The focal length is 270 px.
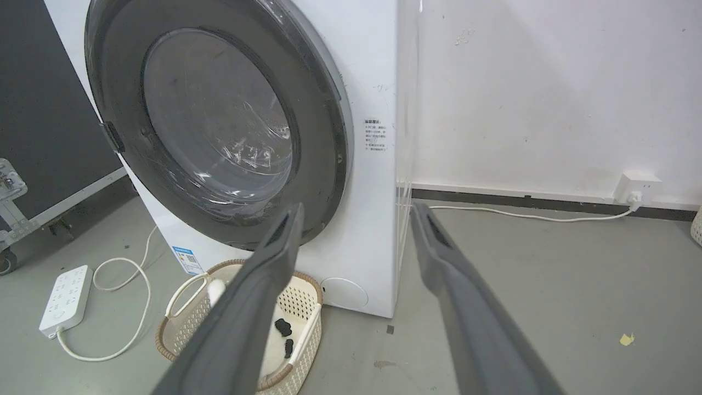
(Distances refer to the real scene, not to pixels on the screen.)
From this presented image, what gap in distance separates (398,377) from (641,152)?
3.033 ft

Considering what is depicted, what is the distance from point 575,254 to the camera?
750 mm

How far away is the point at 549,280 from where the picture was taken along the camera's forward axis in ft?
2.280

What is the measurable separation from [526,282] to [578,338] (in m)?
0.161

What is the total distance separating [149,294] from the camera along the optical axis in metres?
0.762

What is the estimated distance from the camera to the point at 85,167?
1.027 meters

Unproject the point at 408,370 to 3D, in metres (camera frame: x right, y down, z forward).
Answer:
(0.124, 0.367, 0.552)

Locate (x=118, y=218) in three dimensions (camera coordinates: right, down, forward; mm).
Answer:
(-1010, 105, 1151)

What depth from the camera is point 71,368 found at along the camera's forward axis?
1.961 feet

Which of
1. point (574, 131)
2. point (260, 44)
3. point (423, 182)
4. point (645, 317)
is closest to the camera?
point (260, 44)

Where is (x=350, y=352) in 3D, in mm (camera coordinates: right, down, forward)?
(3, 352, 593)

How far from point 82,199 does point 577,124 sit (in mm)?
1743

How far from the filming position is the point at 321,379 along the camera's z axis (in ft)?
1.808

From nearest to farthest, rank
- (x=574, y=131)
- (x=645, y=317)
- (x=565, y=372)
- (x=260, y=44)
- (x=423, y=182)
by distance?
(x=260, y=44) < (x=565, y=372) < (x=645, y=317) < (x=574, y=131) < (x=423, y=182)

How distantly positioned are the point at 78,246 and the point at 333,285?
1099 millimetres

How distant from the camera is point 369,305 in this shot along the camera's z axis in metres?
0.611

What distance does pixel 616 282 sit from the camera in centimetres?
66.3

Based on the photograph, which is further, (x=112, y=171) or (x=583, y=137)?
(x=112, y=171)

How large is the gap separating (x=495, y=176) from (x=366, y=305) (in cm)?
62.7

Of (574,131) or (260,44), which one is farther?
(574,131)

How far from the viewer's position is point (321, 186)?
0.407m

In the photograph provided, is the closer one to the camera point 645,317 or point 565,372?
point 565,372

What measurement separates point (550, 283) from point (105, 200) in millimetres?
1848
